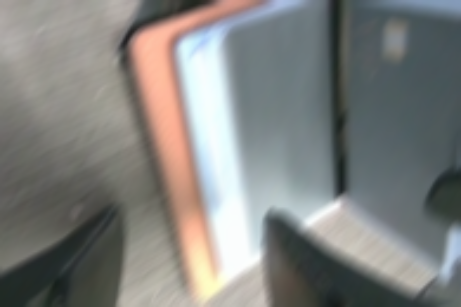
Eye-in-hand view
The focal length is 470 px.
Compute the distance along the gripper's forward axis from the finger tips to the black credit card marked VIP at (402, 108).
Still 2.8 cm.
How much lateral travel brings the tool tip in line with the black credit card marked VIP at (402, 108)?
About 6.9 cm right, I think.
